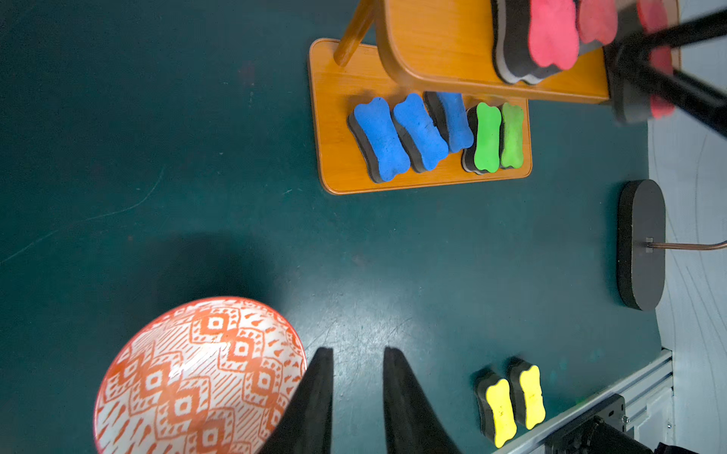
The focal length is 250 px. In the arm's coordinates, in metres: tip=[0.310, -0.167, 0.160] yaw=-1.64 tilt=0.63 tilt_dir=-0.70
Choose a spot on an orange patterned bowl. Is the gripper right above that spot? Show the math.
Orange patterned bowl: pixel (200, 382)
Going straight down, the gripper lands at: (295, 283)
Gap right in the image ≈ -0.072 m
Gap up in the image ≈ -0.062 m
Image right, in the arm's axes = (cos(yaw), sin(yaw)) = (cos(-1.64), sin(-1.64)) = (-0.069, -0.998)
Image up, in the arm's axes = (-sin(yaw), cos(yaw)) = (0.998, -0.069)
Move = gap right * image right + gap up * image up = -0.072 * (-0.069, -0.998) + (-0.062) * (0.998, -0.069) = (-0.057, 0.076) m
Goal = tip + move = (0.310, -0.167) + (-0.057, 0.076) = (0.253, -0.091) m
Distance to move = sqrt((-0.057)^2 + 0.076^2) = 0.095 m
Lined up (within 0.02 m)? 0.095 >= 0.02, so no
